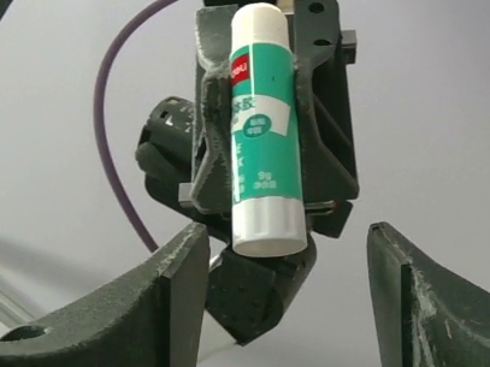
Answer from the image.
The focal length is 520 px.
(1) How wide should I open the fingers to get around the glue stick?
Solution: 1.8 cm
